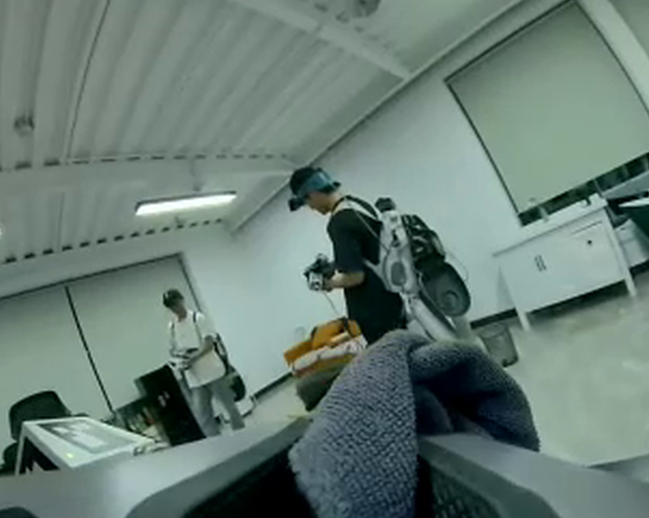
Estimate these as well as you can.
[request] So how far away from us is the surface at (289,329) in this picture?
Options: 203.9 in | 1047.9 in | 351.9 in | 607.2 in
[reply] 203.9 in
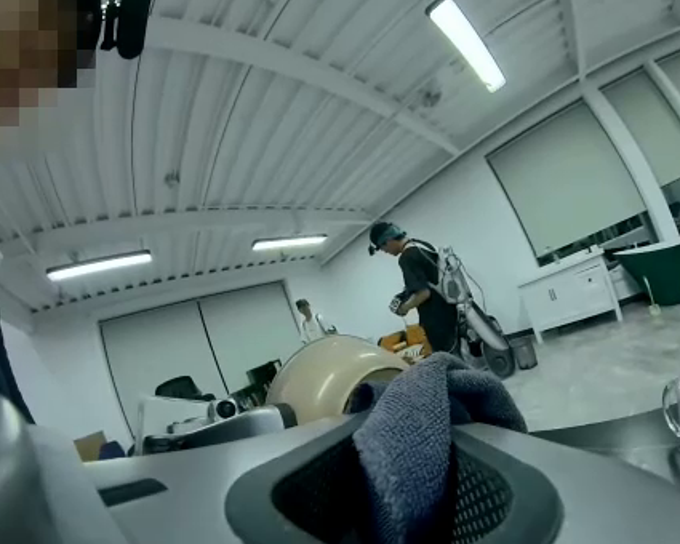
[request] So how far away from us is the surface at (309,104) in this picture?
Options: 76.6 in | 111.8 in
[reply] 76.6 in
